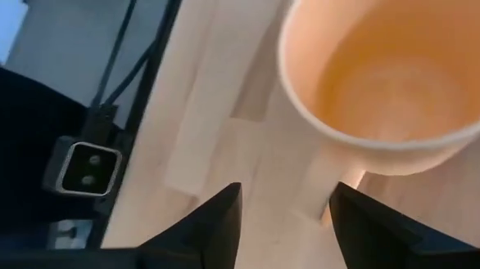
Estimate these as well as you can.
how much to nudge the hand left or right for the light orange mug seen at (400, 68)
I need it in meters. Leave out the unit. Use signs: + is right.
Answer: +0.074
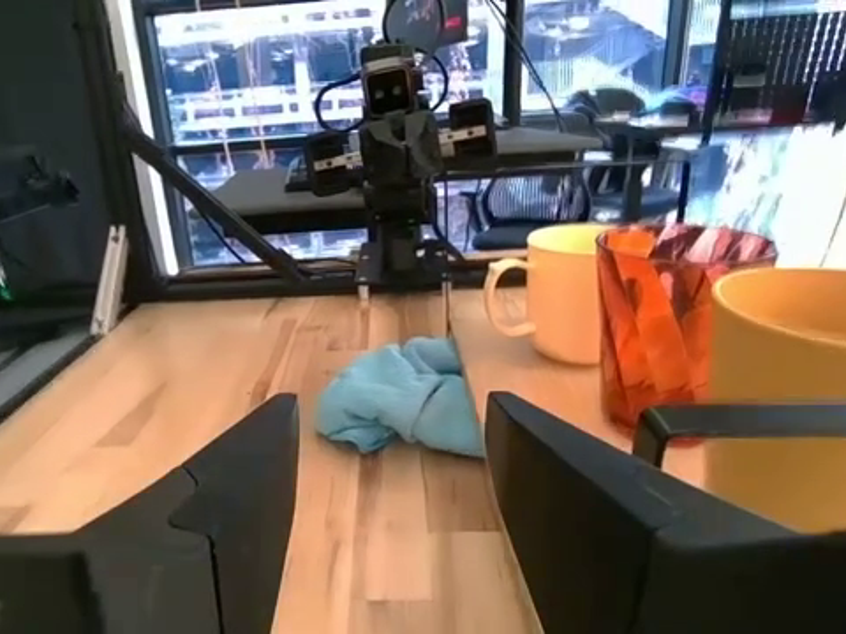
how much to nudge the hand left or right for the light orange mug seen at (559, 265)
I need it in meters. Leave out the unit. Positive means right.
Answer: +0.146
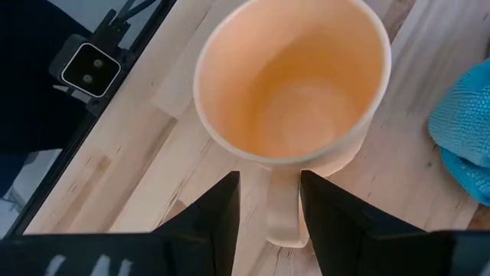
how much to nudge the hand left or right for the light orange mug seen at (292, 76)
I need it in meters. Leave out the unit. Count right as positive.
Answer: +0.017
